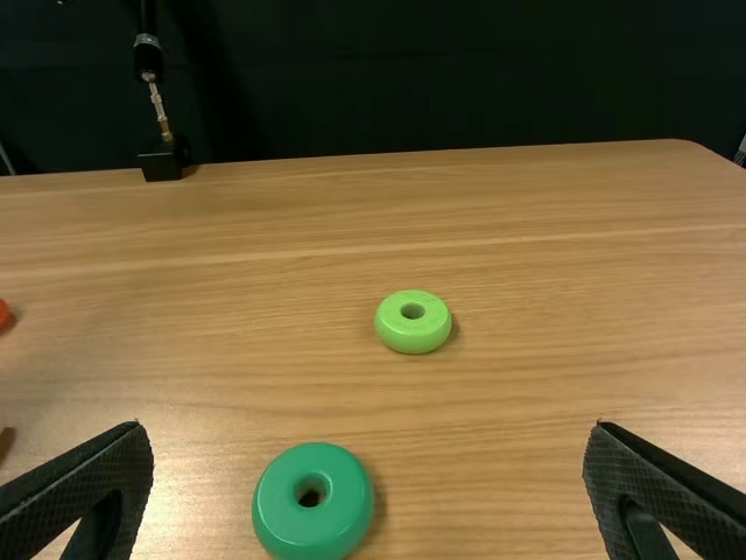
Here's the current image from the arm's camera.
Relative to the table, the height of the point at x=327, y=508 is 0.022 meters.
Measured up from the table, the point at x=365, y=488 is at 0.020 meters.
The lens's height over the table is 0.226 meters.
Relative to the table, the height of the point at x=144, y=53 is 0.135 meters.
